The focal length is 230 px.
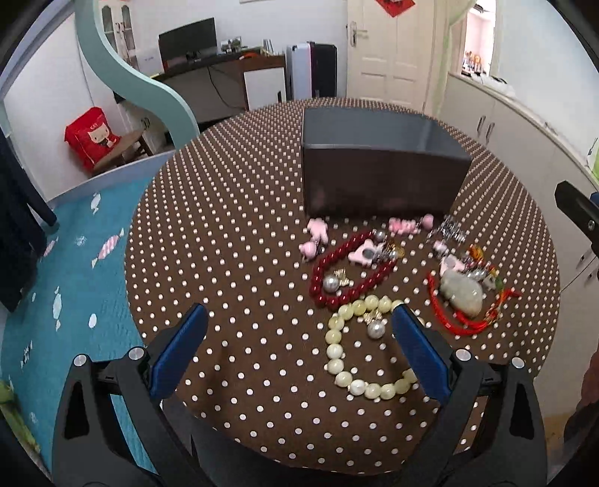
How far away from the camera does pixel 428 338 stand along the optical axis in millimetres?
76

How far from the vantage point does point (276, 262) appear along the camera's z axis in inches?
6.73

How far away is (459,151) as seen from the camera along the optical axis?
0.487 ft

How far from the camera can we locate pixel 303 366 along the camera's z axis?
12.2cm

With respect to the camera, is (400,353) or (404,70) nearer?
(400,353)

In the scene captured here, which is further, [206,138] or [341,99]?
[341,99]

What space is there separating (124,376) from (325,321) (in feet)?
0.387

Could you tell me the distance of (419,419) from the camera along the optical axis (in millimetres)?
92

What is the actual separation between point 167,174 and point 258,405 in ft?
0.931

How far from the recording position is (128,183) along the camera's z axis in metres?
0.742

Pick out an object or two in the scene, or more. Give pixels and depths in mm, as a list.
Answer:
- dark grey box (382,164): 154 mm

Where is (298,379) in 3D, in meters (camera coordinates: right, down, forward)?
(-0.001, 0.081, 0.117)

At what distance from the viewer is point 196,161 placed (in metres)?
0.277

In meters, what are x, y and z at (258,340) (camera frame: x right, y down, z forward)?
(-0.026, 0.062, 0.133)

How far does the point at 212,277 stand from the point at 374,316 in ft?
0.389

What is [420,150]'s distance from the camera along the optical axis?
14.3 centimetres

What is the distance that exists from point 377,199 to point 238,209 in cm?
12.5
